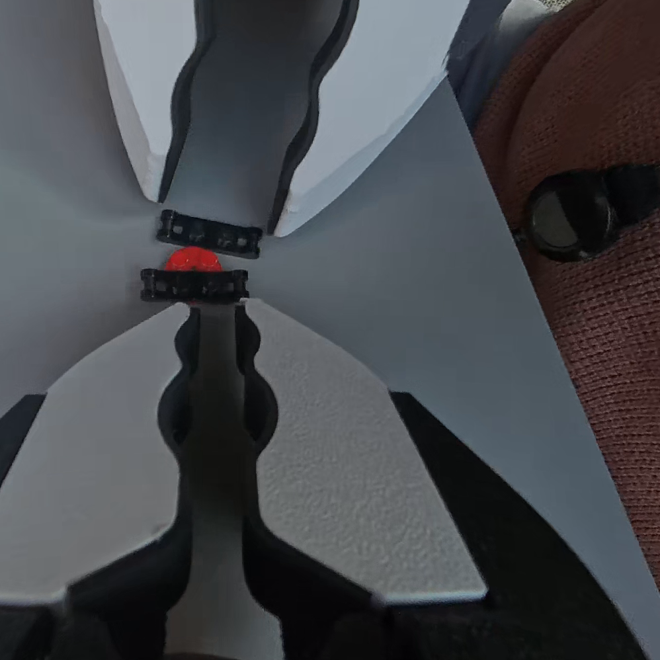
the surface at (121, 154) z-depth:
0.145 m.
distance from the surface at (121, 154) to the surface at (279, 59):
0.059 m.
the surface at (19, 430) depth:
0.076 m.
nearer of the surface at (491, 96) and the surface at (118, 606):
The surface at (118, 606).
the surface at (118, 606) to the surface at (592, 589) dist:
0.058 m.
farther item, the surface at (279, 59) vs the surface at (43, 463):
The surface at (279, 59).
